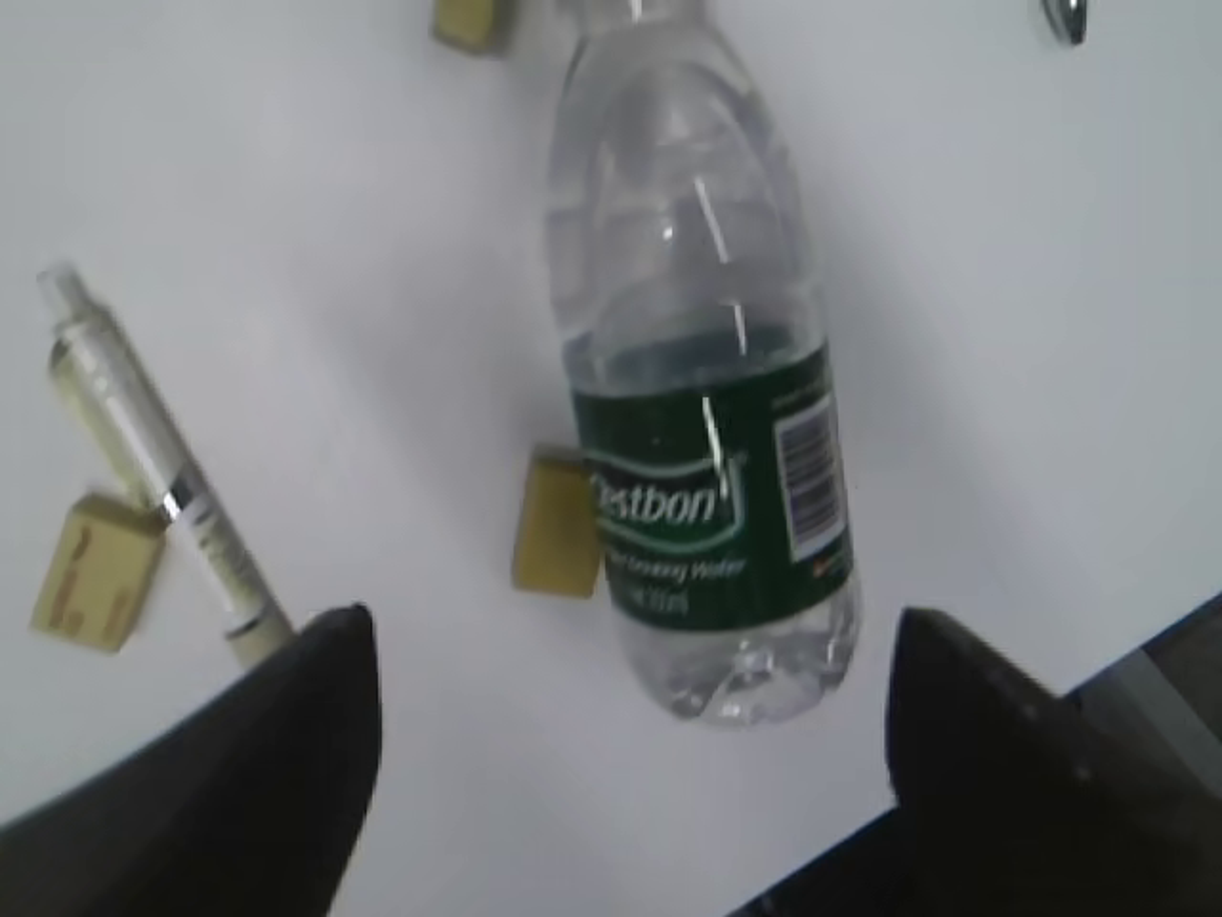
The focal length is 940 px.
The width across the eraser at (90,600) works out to 0.023 m.
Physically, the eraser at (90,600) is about 0.036 m in length.
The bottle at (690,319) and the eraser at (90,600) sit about 0.159 m from each other.
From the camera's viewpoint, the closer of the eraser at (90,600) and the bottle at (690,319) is the bottle.
